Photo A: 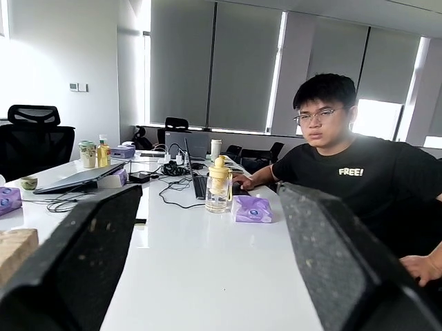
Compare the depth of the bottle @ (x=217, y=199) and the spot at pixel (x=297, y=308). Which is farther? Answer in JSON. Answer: {"result": "bottle @ (x=217, y=199)"}
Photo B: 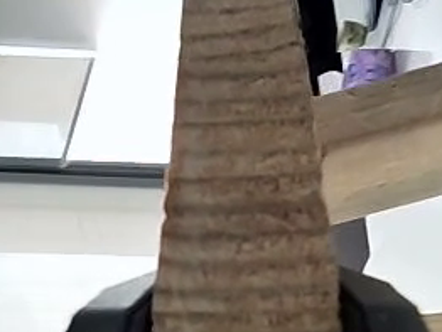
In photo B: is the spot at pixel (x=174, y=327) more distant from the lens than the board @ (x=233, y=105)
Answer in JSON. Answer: {"result": false}
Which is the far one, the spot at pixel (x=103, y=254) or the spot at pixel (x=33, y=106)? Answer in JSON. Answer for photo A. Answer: {"result": "spot at pixel (x=33, y=106)"}
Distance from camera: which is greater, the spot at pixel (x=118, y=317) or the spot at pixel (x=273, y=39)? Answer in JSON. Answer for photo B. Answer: {"result": "spot at pixel (x=273, y=39)"}
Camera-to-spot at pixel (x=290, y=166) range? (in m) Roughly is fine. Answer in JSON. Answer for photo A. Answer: {"result_m": 0.99}
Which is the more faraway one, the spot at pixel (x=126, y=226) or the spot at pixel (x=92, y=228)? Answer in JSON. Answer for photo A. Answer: {"result": "spot at pixel (x=126, y=226)"}
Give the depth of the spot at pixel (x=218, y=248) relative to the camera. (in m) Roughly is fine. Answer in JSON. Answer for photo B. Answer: {"result_m": 0.08}
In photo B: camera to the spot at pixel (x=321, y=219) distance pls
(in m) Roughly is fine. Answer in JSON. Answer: {"result_m": 0.08}
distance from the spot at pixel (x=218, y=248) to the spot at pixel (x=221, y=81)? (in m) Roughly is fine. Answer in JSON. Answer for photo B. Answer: {"result_m": 0.04}
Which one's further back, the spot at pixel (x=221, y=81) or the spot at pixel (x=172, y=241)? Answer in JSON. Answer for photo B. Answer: {"result": "spot at pixel (x=221, y=81)"}
